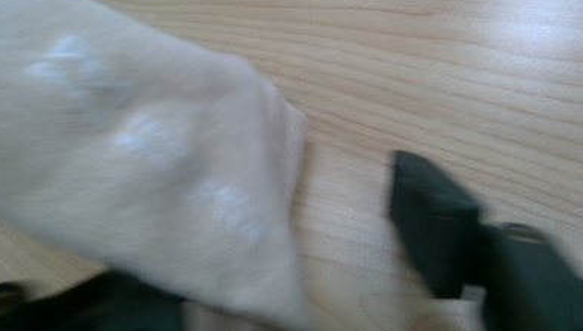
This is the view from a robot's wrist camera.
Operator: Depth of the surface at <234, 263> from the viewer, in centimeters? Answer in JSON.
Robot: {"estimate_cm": 7.4}
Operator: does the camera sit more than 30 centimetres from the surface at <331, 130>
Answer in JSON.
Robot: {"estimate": false}
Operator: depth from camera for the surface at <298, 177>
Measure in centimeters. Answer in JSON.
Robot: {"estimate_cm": 11.3}
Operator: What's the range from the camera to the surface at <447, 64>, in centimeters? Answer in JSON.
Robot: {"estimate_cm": 13.3}
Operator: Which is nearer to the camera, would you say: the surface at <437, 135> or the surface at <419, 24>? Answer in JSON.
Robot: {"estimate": "surface at <437, 135>"}
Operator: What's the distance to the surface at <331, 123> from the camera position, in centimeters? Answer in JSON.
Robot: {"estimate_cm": 13.0}
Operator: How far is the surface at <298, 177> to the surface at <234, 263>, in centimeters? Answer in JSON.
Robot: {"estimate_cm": 4.5}
